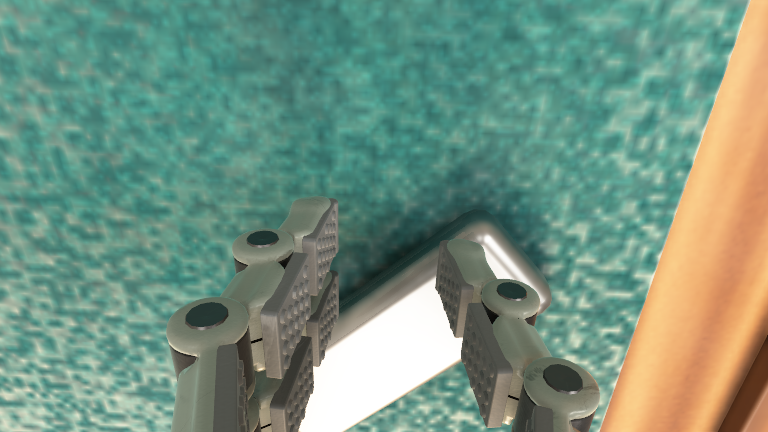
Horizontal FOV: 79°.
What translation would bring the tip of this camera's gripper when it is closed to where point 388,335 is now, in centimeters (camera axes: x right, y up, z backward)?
(0.0, -2.7, -3.5)

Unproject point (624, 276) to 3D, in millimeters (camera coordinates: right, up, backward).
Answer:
(94, -24, -183)

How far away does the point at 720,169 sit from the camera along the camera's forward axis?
0.174 meters

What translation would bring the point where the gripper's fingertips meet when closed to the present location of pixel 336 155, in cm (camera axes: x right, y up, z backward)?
(-1.8, 3.9, -1.7)

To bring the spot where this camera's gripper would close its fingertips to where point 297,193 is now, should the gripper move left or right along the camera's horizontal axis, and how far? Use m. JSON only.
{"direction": "left", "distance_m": 0.032}

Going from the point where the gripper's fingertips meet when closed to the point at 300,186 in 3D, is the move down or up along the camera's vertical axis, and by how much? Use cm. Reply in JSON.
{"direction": "up", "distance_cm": 2.9}

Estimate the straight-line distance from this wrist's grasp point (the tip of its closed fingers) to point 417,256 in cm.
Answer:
3.0

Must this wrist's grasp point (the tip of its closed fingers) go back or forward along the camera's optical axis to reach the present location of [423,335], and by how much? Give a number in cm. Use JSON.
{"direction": "forward", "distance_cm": 3.5}

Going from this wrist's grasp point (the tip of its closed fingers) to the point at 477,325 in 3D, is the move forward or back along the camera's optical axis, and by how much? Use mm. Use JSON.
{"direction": "back", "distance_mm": 33}

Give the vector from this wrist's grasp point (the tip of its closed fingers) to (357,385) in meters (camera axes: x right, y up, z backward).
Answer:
(-0.012, -0.051, -0.047)

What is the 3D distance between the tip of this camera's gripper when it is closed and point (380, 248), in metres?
0.034

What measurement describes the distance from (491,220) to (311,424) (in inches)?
4.66

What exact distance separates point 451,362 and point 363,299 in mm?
44

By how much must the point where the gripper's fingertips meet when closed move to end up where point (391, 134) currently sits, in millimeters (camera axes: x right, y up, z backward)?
(1, 46, -14)

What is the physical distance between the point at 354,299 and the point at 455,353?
45 millimetres

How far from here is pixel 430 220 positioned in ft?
0.567

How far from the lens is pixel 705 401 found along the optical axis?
228 millimetres

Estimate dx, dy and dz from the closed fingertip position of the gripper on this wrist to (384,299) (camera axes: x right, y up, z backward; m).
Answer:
(-0.001, -0.013, -0.029)

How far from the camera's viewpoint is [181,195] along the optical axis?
16.9cm

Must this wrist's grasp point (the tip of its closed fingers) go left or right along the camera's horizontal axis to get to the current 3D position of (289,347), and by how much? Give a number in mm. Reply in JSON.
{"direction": "left", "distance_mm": 22}
